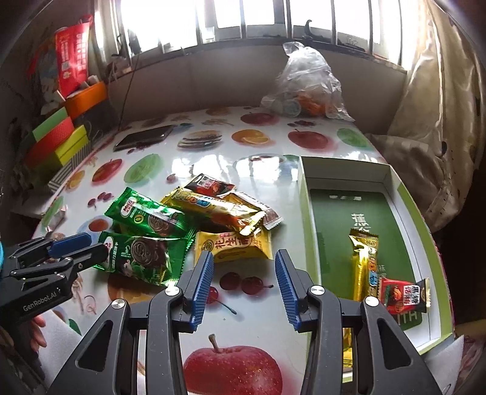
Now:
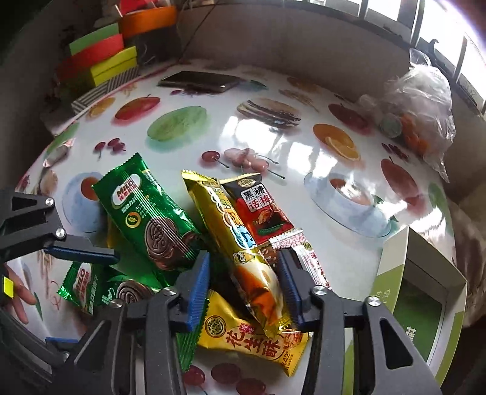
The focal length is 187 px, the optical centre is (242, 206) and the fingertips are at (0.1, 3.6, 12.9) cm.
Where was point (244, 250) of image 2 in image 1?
[209, 205]
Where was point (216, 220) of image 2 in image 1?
[187, 203]
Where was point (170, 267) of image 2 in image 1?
[169, 234]
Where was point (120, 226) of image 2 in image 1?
[131, 225]
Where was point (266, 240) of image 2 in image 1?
[220, 195]
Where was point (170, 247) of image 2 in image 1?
[165, 223]
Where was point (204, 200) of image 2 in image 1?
[176, 199]
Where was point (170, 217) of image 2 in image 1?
[160, 210]
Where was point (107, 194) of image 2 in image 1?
[117, 212]
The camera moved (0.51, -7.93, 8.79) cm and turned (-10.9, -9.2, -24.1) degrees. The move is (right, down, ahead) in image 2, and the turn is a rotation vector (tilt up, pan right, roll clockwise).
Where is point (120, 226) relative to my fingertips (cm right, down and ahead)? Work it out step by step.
Same point in image 1: (131, 225)
Lens distortion: too large to triangulate
Depth by eye ≈ 12.1 cm
Right of the camera ≈ -9.4 cm
Down from the camera ≈ 1.5 cm
Offset = (right, down, depth) − fingertips = (-9.4, 1.5, 12.1) − (0.1, 3.6, 12.9) = (-9.5, -2.1, -0.8) cm
Would closing now pinch that exact spot? no
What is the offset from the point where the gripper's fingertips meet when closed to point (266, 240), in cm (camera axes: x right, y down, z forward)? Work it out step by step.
Same point in image 1: (220, 195)
Lens distortion: small
Without the rotation = (220, 195) rotated by (10.9, 9.2, 24.1) degrees = (263, 158)
Disparity in y = 158 − 240 = -82 px
Pixels from centre = 158 − 206 = -48 px
Depth = (focal length × move down − pixels from centre × move ahead) ÷ disparity = (187 × (-7.93) − (-48) × 8.79) ÷ (-82) = (-1482.91 − (-421.92)) ÷ (-82) = -1060.99 ÷ (-82) = 12.9 cm
Right of the camera = (x − centre x) × depth ÷ focal length = (266 − 242) × 12.9 ÷ 187 = 1.7 cm
Down from the camera = (y − centre y) × depth ÷ focal length = (240 − 206) × 12.9 ÷ 187 = 2.3 cm
Offset = (right, down, depth) − fingertips = (1.7, 2.3, 12.9) − (0.1, 3.6, 12.9) = (1.6, -1.3, 0.0) cm
Would closing now pinch that exact spot? maybe
